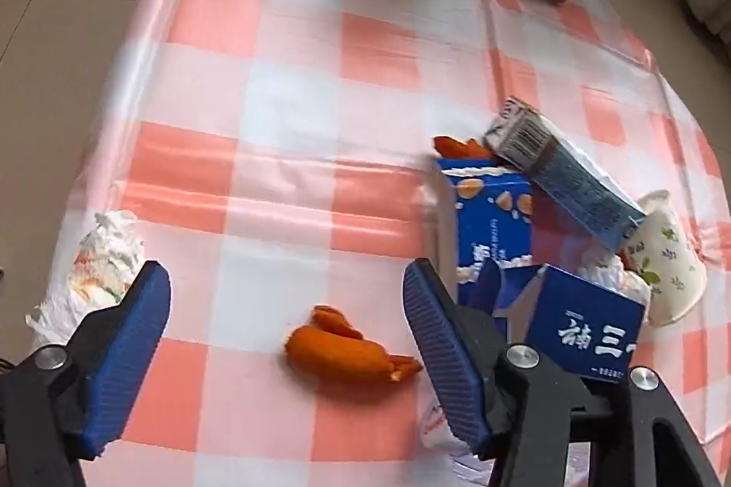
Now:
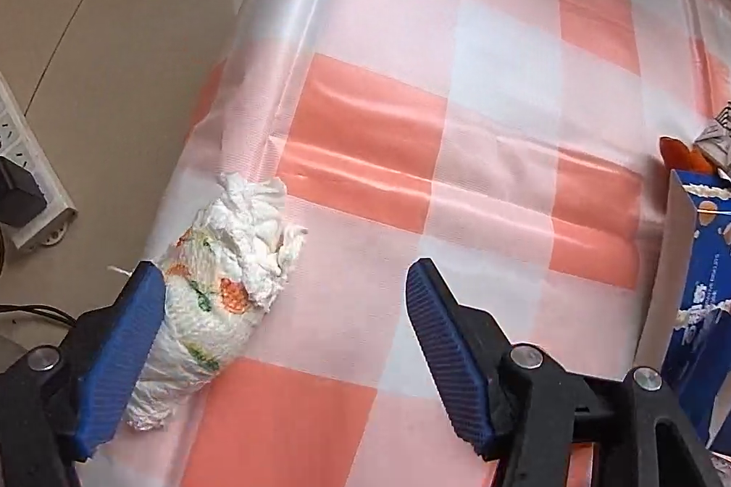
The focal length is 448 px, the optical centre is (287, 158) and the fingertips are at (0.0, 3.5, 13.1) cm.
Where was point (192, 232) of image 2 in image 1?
[90, 255]
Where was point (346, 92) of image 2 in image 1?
[163, 145]
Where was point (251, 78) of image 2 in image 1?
[101, 143]
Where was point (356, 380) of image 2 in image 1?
[191, 339]
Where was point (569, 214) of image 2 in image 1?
[347, 208]
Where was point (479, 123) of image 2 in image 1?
[265, 153]
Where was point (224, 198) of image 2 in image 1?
[111, 230]
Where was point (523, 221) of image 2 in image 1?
[305, 217]
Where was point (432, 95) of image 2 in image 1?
[226, 138]
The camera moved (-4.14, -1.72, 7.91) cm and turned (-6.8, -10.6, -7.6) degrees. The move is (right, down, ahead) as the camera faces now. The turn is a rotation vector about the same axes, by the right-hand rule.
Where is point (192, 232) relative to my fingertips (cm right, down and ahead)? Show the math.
Match in image 1: (90, 255)
Lens distortion: too large to triangulate
Estimated depth ≈ 13.7 cm
Right of the camera = (x - centre x) × depth / focal length = (192 - 287) × 13.7 / 448 = -2.9 cm
Down from the camera = (y - centre y) × depth / focal length = (232 - 158) × 13.7 / 448 = 2.3 cm
From the fingertips = (right, down, depth) - fingertips = (-2.9, 2.3, 13.7) - (0.0, 3.5, 13.1) = (-2.9, -1.2, 0.6) cm
Would the fingertips close on that exact spot? maybe
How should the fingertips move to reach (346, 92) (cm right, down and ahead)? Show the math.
Match in image 1: (163, 145)
Lens distortion: small
With the camera's turn undone = (163, 145) rotated by (6.8, 10.6, 7.6) degrees = (254, 82)
Parallax in x = 254 - 346 = -92 px
Pixels from centre = 254 - 287 = -33 px
Depth = (focal length × move right - pixels from centre × move ahead) / parallax = (448 × (-4.14) - (-33) × 7.91) / (-92) = (-1854.72 - (-261.03)) / (-92) = -1593.69 / (-92) = 17.3 cm
Right of the camera = (x - centre x) × depth / focal length = (346 - 287) × 17.3 / 448 = 2.3 cm
Down from the camera = (y - centre y) × depth / focal length = (92 - 158) × 17.3 / 448 = -2.5 cm
From the fingertips = (right, down, depth) - fingertips = (2.3, -2.5, 17.3) - (0.0, 3.5, 13.1) = (2.3, -6.0, 4.2) cm
Would the fingertips close on that exact spot? no
